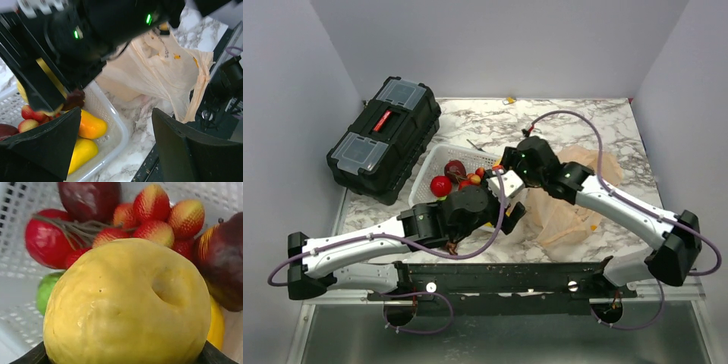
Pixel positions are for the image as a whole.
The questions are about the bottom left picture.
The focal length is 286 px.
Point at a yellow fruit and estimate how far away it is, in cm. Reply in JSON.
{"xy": [127, 310], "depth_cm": 9.7}
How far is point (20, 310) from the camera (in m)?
0.376
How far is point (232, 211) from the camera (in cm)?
27.1
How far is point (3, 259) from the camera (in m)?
0.371
